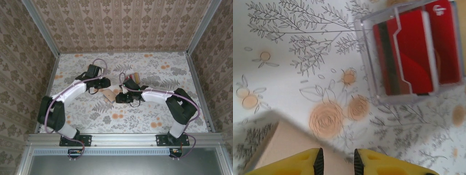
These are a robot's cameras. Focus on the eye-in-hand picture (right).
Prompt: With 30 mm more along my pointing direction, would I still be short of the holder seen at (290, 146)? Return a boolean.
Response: True

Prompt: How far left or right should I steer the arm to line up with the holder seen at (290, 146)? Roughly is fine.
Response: Best guess: 4 cm left.

